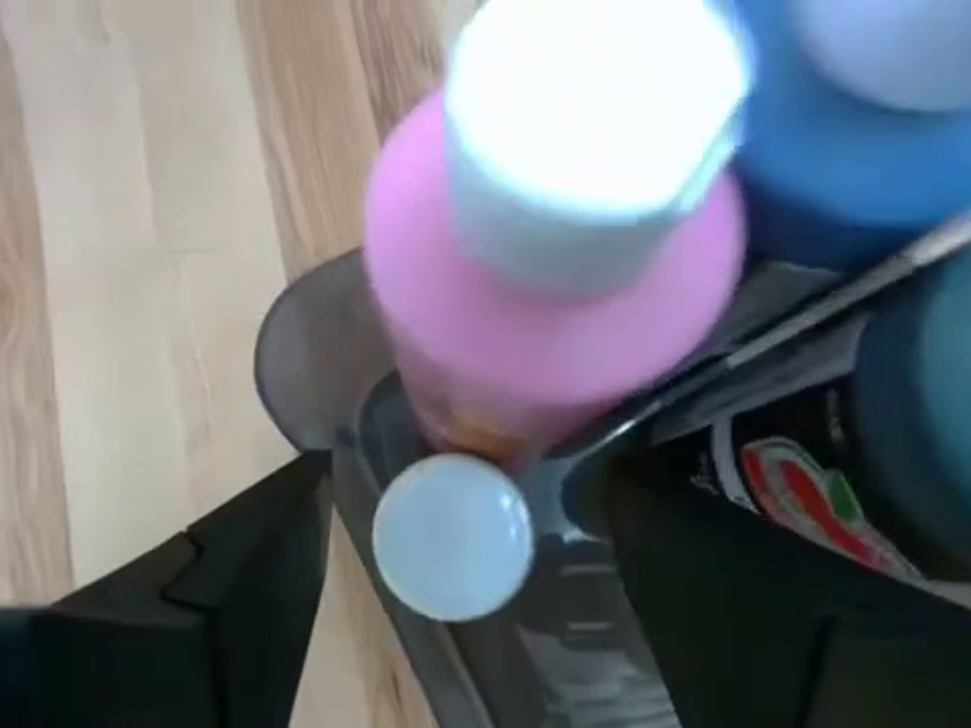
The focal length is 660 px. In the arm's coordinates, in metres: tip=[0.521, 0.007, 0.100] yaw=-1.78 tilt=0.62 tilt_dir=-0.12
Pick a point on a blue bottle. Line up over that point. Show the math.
Blue bottle: pixel (917, 122)
Spot straight below the gripper: (474, 481)
Offset right in the image ≈ 0.048 m
Offset up in the image ≈ 0.034 m
Image right, in the arm's axes = (cos(yaw), sin(yaw)) = (cos(-1.78), sin(-1.78)) = (-0.208, -0.978)
Image up, in the arm's axes = (-sin(yaw), cos(yaw)) = (0.978, -0.208)
Move = offset right × image right + offset up × image up = 0.048 × (-0.208, -0.978) + 0.034 × (0.978, -0.208) = (0.023, -0.054) m
New position = tip + move = (0.521, 0.007) + (0.023, -0.054) = (0.544, -0.047) m
Distance to move = √(0.023² + (-0.054)²) = 0.059 m
Lined up already (within 0.02 m)? 0.059 ≥ 0.02, so no
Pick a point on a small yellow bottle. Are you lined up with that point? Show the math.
Small yellow bottle: pixel (454, 536)
Spot straight below the gripper: (474, 481)
Offset right in the image ≈ -0.003 m
Offset up in the image ≈ -0.009 m
Image right, in the arm's axes = (cos(yaw), sin(yaw)) = (cos(-1.78), sin(-1.78)) = (-0.208, -0.978)
Image up, in the arm's axes = (-sin(yaw), cos(yaw)) = (0.978, -0.208)
Move = offset right × image right + offset up × image up = -0.003 × (-0.208, -0.978) + (-0.009) × (0.978, -0.208) = (-0.008, 0.005) m
New position = tip + move = (0.521, 0.007) + (-0.008, 0.005) = (0.513, 0.012) m
Distance to move = √((-0.008)² + 0.005²) = 0.009 m
Lined up (within 0.02 m)? 0.009 < 0.02, so yes
